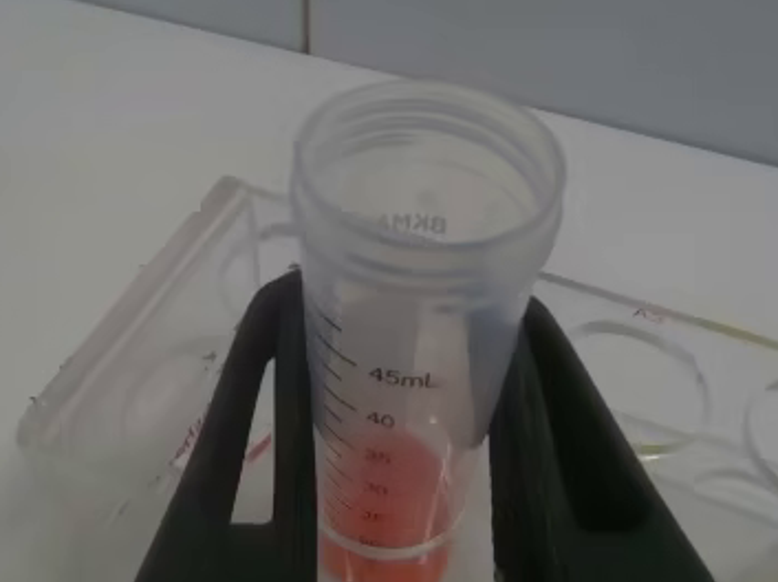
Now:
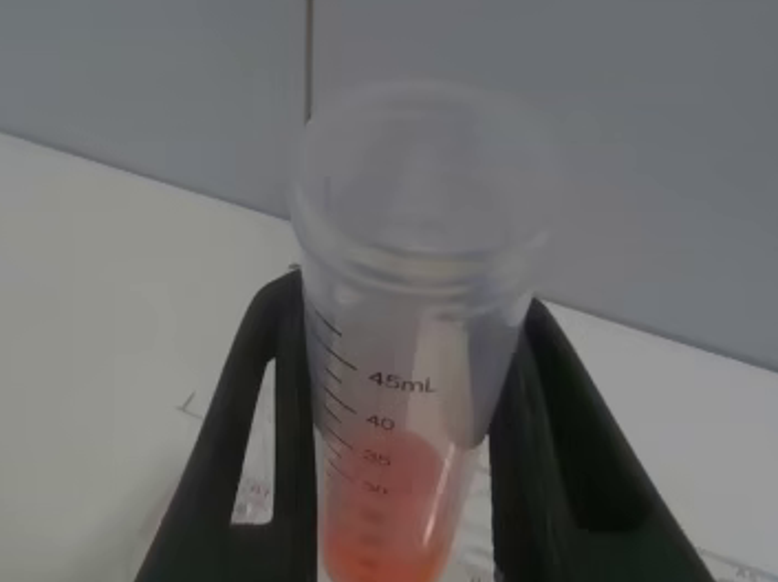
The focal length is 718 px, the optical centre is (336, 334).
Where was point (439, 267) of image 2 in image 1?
moved
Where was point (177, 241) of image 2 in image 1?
[127, 77]
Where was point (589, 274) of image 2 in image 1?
[662, 86]
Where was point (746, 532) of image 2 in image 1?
out of view
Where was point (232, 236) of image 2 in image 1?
[197, 70]
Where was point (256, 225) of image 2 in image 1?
[228, 57]
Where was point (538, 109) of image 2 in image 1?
out of view
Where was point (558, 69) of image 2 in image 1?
out of view
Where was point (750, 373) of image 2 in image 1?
out of view
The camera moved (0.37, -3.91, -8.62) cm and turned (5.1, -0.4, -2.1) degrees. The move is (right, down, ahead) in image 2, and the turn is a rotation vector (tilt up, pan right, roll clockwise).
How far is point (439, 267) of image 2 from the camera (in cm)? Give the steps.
Match in image 1: it moved, so can't triangulate
Estimated depth ≈ 9.1 cm
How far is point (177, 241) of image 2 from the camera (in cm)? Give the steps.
Match in image 1: (127, 77)
Lens distortion: small
Corrected for the turn = (127, 77) rotated by (-5.1, 0.4, 2.1) degrees = (146, 140)
Shift in y = 140 - 241 = -101 px
Pixels from centre = 140 - 334 = -194 px
Depth = (focal length × move down - pixels from centre × move ahead) / shift = (718 × (-3.91) - (-194) × (-8.62)) / (-101) = (-2807.38 - 1672.28) / (-101) = -4479.66 / (-101) = 44.4 cm
